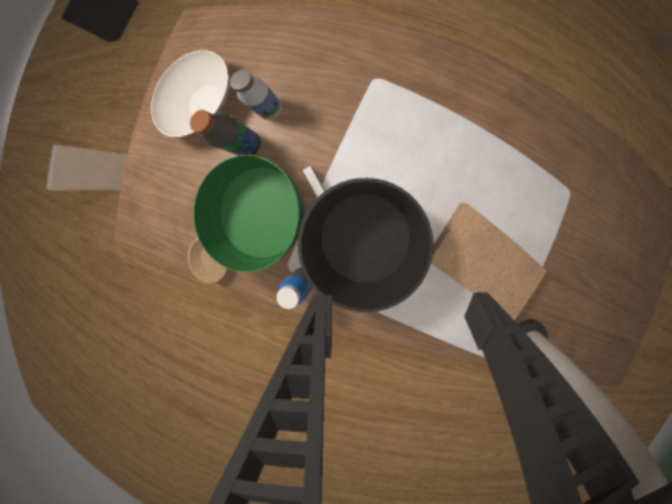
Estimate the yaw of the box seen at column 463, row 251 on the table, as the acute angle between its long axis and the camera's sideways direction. 32 degrees
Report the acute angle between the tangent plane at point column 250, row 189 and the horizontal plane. 0 degrees
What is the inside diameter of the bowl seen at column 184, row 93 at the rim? 162 mm
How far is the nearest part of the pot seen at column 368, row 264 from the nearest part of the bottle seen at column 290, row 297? 17 mm
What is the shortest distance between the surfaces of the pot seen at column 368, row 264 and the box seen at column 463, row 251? 20 mm
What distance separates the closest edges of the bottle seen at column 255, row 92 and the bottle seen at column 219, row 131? 26 mm
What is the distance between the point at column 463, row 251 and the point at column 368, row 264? 155 mm
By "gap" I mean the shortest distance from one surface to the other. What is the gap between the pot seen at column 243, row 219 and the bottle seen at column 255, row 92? 77 mm
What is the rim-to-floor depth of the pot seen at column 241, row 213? 73 mm
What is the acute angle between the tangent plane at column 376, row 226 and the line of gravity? 90 degrees
